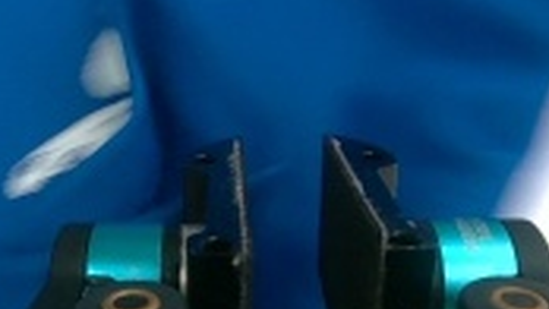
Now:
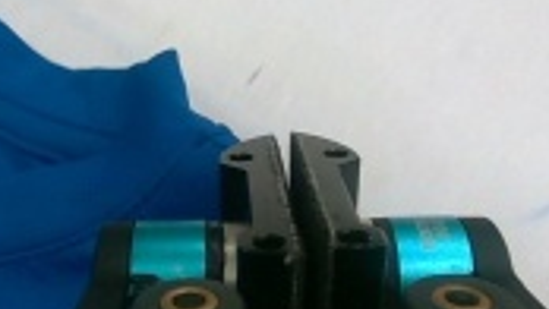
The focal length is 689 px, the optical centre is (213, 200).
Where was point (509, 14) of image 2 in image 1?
out of view
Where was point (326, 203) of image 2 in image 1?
on the gripper
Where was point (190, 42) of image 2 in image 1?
out of view
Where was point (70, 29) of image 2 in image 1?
out of view
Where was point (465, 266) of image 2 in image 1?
on the gripper
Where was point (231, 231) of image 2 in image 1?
on the gripper
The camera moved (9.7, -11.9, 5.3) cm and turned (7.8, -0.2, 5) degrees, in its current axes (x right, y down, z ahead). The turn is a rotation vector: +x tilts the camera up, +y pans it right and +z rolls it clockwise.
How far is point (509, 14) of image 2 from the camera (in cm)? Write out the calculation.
In image 1: out of view, so can't triangulate
Estimated depth ≈ 16.5 cm
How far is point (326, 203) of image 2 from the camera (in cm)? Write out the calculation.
In image 1: it moves with the camera, so can't triangulate
Estimated depth ≈ 9.1 cm
